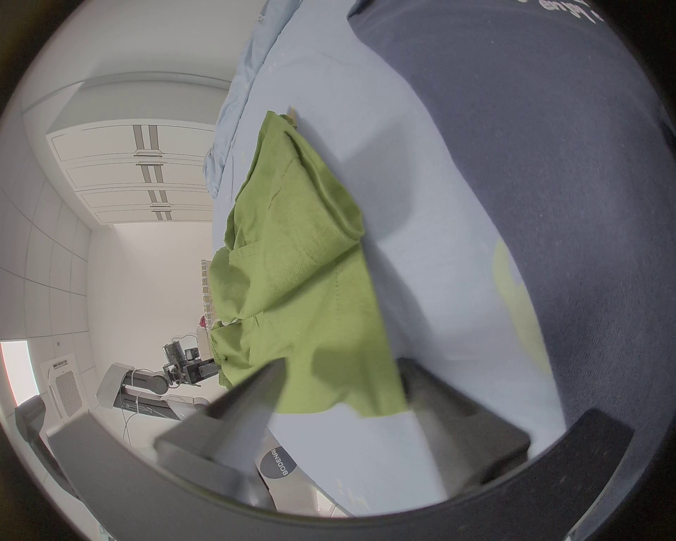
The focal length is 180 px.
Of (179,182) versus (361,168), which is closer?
(361,168)

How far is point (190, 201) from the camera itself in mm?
1563

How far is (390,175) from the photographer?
0.07m

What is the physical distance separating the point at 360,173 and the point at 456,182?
0.157 feet

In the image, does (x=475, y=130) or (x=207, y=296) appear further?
(x=207, y=296)

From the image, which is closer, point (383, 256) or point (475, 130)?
point (475, 130)

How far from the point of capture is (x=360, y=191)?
85 millimetres

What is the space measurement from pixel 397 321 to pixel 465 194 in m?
0.06

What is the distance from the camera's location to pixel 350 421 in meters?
0.10

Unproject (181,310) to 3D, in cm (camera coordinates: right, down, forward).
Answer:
(-269.1, 67.9, 252.5)

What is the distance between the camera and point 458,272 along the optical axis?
5.4cm

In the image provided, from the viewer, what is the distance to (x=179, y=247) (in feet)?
7.86

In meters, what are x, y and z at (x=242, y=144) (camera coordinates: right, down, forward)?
(-0.226, -0.297, 0.349)

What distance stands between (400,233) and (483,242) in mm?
31

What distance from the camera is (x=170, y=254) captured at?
2.27 m

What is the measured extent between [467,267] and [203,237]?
11.546 feet

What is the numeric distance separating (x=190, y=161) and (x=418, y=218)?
1.79m

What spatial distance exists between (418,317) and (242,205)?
223 millimetres

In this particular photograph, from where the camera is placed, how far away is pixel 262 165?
6.40 inches

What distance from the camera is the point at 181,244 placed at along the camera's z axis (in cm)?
241.9

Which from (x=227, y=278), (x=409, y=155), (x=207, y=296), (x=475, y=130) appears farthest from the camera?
(x=207, y=296)

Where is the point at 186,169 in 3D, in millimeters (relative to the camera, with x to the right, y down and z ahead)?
(-1270, -850, 1138)

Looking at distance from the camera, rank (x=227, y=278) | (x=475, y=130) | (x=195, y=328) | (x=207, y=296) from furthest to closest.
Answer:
(x=195, y=328) → (x=207, y=296) → (x=227, y=278) → (x=475, y=130)
